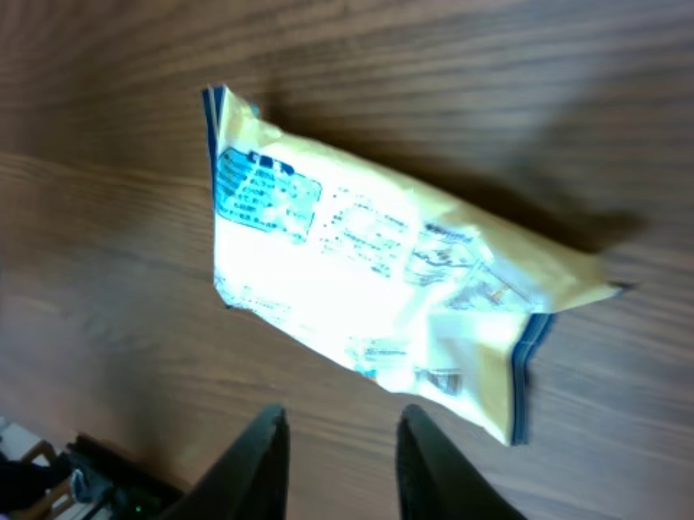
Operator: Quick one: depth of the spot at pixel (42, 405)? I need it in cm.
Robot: Depth: 61.0cm.
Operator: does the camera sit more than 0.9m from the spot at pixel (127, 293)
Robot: No
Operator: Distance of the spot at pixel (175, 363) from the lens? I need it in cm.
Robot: The depth is 42.2cm.
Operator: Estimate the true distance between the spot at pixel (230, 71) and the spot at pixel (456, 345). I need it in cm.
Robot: 20.1cm
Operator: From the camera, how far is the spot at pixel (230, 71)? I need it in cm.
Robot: It's 27.4cm away.
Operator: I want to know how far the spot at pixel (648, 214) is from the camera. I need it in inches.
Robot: The spot at pixel (648, 214) sits about 8.0in away.
